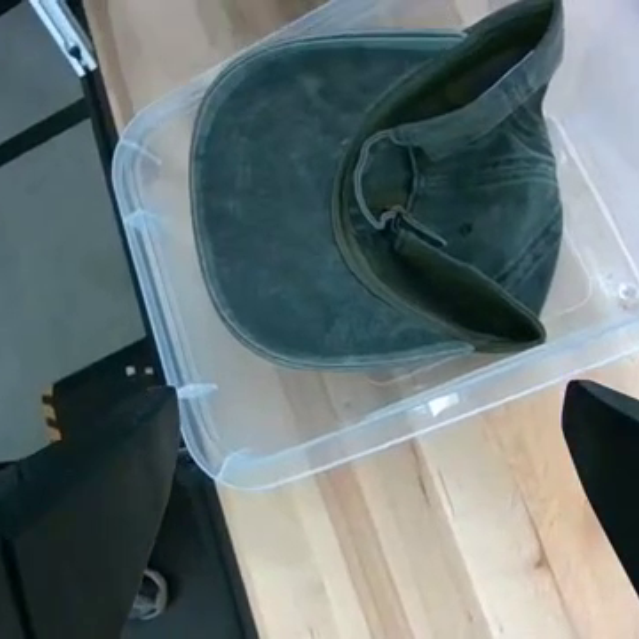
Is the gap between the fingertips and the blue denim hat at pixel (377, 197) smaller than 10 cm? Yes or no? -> no
